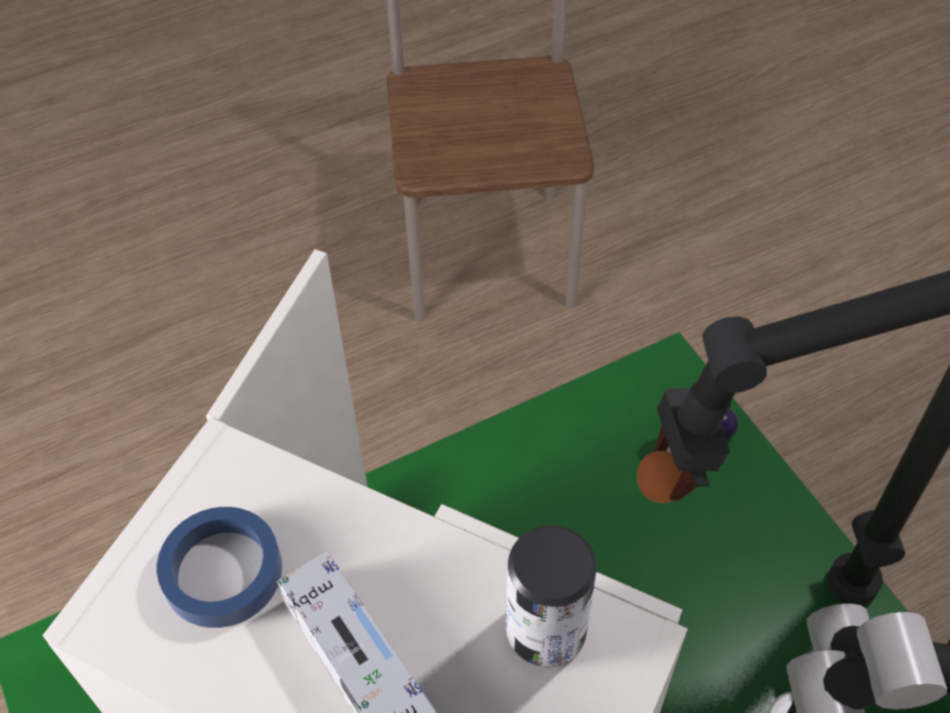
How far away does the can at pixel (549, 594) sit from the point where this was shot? 0.82 m
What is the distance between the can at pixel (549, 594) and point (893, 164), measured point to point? 2.66 m
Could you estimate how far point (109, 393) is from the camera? 2.71 m
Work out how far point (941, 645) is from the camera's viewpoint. 1.52 m
